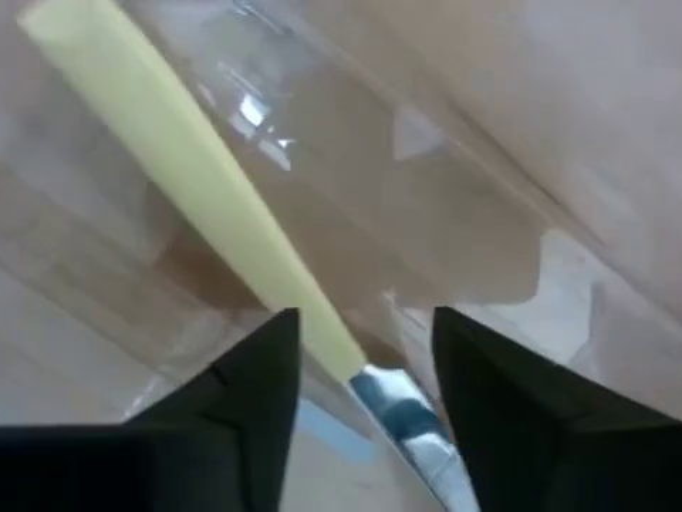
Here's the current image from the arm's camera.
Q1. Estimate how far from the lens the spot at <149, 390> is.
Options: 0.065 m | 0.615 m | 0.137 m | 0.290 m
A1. 0.137 m

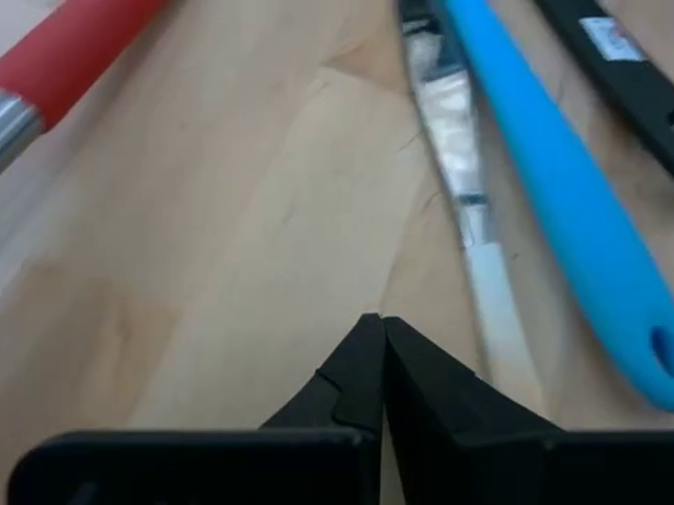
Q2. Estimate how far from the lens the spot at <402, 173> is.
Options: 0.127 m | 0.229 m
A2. 0.127 m

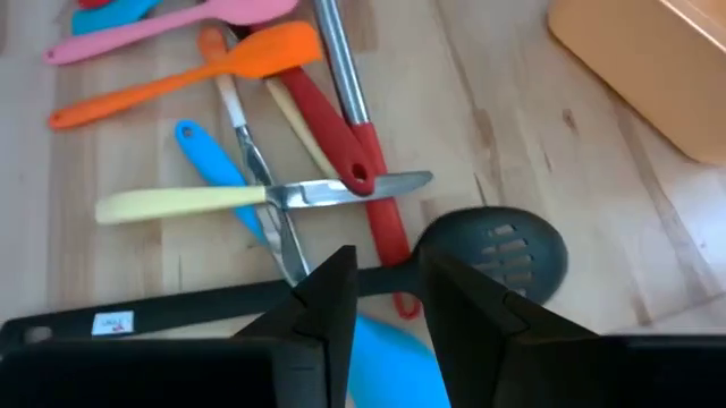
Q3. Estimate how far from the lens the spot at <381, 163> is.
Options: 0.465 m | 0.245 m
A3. 0.245 m

